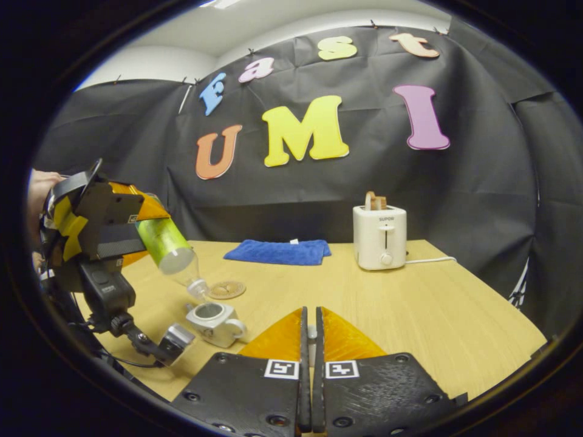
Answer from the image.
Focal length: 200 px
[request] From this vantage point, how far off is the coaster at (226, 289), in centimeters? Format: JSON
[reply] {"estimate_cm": 40.3}
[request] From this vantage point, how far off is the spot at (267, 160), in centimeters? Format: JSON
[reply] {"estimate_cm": 80.3}
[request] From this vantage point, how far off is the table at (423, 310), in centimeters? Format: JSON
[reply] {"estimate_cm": 23.0}
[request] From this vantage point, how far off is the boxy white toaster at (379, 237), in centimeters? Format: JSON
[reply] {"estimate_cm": 41.3}
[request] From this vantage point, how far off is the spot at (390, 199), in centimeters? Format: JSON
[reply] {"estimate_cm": 58.9}
